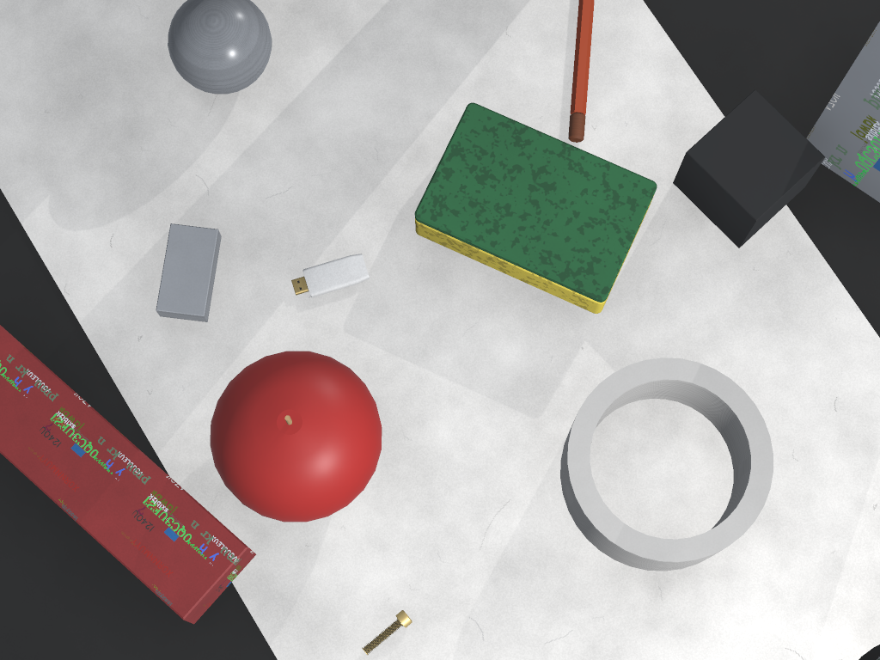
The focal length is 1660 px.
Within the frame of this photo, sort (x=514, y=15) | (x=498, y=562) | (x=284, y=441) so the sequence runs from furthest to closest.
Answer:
(x=514, y=15)
(x=498, y=562)
(x=284, y=441)

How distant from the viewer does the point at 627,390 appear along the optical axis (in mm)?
788

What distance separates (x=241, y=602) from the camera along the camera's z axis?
2.670 feet

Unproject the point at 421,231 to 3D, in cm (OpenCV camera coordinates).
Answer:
(-0.9, -5.0, 84.5)

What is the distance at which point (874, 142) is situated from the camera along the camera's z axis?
0.81 m

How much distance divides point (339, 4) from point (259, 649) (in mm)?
340

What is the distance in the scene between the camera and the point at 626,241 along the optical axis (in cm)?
82.3

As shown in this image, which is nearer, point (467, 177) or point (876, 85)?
point (876, 85)

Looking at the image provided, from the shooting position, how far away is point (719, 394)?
787 mm

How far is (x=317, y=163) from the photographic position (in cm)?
86.4

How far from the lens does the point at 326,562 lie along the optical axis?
817 mm

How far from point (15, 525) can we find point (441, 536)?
21.1 cm

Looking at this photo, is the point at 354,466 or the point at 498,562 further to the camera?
the point at 498,562

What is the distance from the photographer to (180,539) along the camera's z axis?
78.3cm

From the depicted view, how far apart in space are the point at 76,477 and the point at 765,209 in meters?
0.36

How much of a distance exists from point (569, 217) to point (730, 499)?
0.16m

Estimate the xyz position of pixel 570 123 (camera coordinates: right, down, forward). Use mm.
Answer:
(68, -108, 864)
